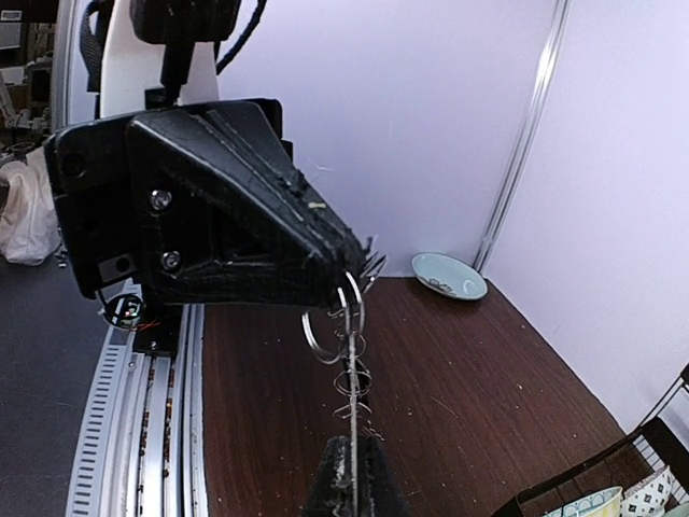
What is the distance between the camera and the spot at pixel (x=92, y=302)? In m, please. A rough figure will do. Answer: 0.52
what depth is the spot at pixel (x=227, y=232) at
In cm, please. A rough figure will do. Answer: 11
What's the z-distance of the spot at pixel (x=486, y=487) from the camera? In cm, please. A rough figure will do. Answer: 39
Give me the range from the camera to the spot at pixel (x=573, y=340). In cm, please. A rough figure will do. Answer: 66
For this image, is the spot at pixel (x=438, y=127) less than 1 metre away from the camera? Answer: Yes
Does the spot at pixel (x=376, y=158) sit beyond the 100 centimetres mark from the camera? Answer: No
